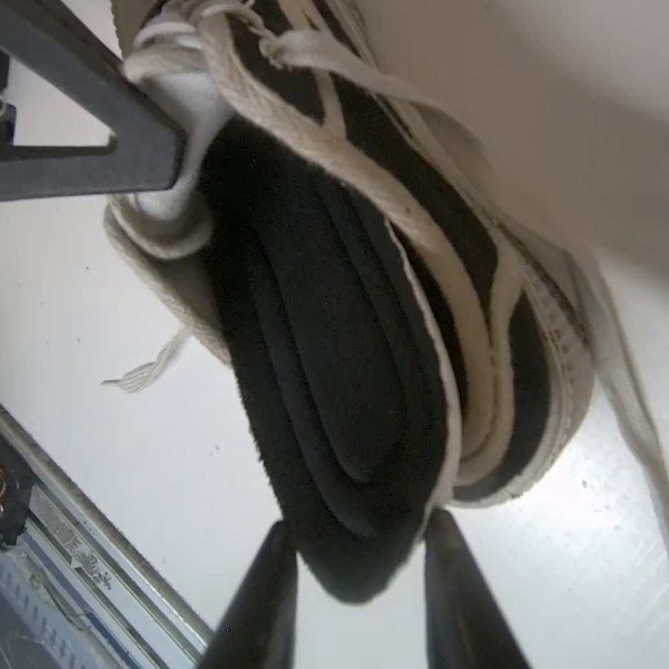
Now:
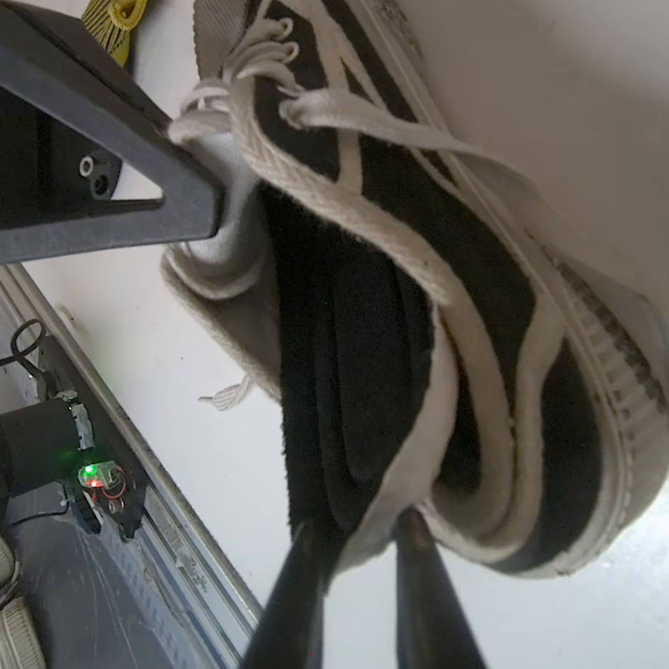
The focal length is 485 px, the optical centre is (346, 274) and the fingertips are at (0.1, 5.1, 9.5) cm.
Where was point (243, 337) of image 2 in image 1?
[194, 301]
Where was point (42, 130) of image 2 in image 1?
out of view
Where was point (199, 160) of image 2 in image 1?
[156, 102]
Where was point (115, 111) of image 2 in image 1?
[59, 37]
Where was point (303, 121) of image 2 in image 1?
[285, 61]
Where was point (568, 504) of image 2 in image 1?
[525, 429]
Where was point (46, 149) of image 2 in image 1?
out of view
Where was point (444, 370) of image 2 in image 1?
[426, 308]
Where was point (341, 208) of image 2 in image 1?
[328, 152]
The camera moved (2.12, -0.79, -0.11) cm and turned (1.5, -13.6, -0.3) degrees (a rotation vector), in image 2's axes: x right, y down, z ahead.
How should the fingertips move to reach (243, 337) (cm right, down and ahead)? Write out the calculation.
Match in image 1: (194, 301)
Lens distortion: small
Without the rotation = (194, 301) rotated by (-1.5, 13.6, 0.3) degrees = (313, 312)
Parallax in x = 313 − 243 = 70 px
Pixels from centre = 313 − 346 = -33 px
Depth = (focal length × move right − pixels from centre × move ahead) / parallax = (485 × 2.12 − (-33) × (-0.11)) / 70 = (1028.2 − 3.63) / 70 = 1024.57 / 70 = 14.6 cm
Right of the camera = (x − centre x) × depth / focal length = (243 − 346) × 14.6 / 485 = -3.1 cm
Down from the camera = (y − centre y) × depth / focal length = (337 − 274) × 14.6 / 485 = 1.9 cm
From the fingertips = (right, down, depth) − fingertips = (-3.1, 1.9, 14.6) − (0.1, 5.1, 9.5) = (-3.2, -3.2, 5.1) cm
Between the fingers? no
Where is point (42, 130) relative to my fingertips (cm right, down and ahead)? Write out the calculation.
Match in image 1: out of view, so can't triangulate
Estimated depth ≈ 15.1 cm
Right of the camera ≈ -9.5 cm
Down from the camera ≈ -4.2 cm
From the fingertips = (right, down, depth) − fingertips = (-9.5, -4.2, 15.1) − (0.1, 5.1, 9.5) = (-9.6, -9.3, 5.6) cm
Between the fingers? no
